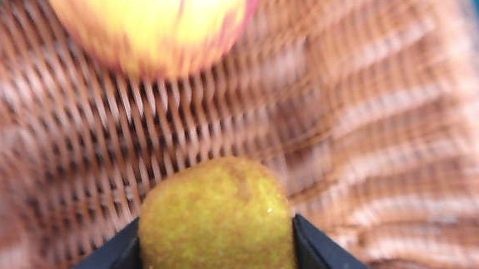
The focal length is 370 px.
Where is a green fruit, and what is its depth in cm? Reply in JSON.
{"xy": [217, 231], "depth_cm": 10.7}
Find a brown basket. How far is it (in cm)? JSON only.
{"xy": [347, 86], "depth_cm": 15.4}
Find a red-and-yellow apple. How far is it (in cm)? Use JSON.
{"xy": [158, 7], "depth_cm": 10.3}
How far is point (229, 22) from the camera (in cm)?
11.5
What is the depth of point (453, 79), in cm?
12.0
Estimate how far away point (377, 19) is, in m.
0.14
